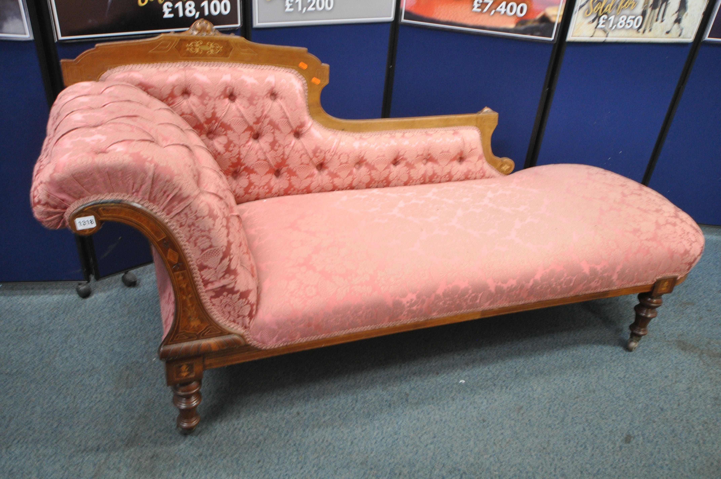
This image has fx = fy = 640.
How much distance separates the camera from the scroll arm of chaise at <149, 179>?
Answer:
127.3 cm.
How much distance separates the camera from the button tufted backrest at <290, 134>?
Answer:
192.1 cm.
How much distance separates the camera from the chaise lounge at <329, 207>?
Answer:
185.2 cm.
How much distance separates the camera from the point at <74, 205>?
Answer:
124.1 cm.
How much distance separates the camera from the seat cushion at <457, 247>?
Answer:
170.0 cm.
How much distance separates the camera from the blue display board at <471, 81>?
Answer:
241.4 cm.
